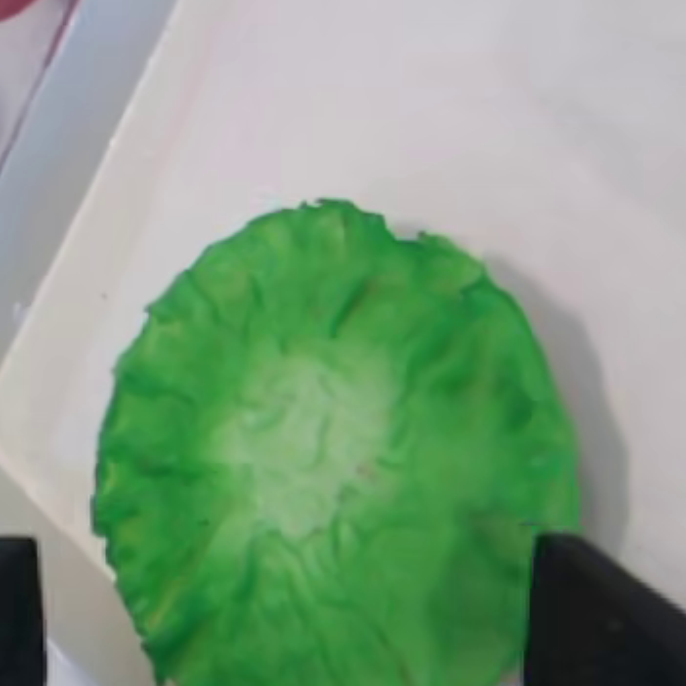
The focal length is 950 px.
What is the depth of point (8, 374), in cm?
29.7
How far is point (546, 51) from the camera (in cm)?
21.0
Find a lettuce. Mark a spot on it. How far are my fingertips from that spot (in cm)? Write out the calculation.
Where the fingertips would meet: pixel (283, 597), depth: about 12.2 cm
Lettuce: pixel (331, 471), depth: about 19.8 cm
Forward = object depth - fingertip depth = 19.8 - 12.2 = 7.6 cm
Right of the fingertips: about 1.0 cm
Down from the fingertips: about -1.1 cm
Total distance = sqrt(forward^2 + right^2 + down^2) = sqrt(7.6^2 + 1.0^2 + (-1.1)^2) = 7.7 cm
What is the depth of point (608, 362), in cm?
20.1
